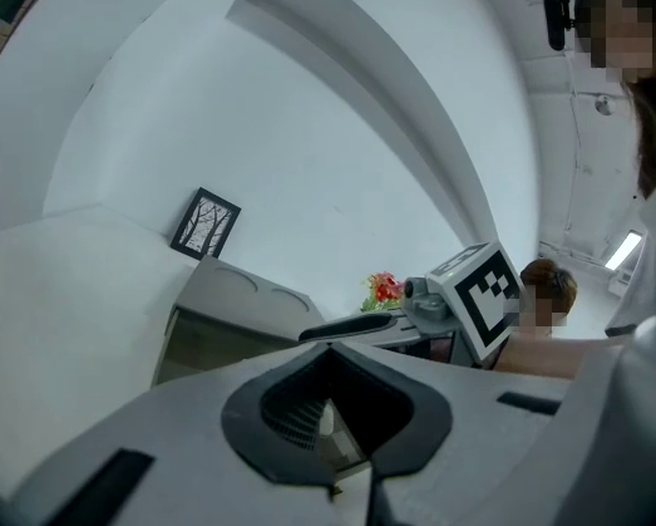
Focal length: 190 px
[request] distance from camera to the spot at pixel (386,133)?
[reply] 55.6 cm
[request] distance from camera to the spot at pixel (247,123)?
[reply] 37.4 cm
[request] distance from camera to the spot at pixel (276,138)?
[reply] 41.9 cm
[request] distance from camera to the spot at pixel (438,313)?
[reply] 13.1 cm
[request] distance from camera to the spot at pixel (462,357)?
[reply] 11.3 cm
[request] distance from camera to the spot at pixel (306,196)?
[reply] 51.1 cm
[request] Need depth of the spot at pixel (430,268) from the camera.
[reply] 93.1 cm
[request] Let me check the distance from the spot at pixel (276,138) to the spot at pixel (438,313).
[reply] 50.6 cm
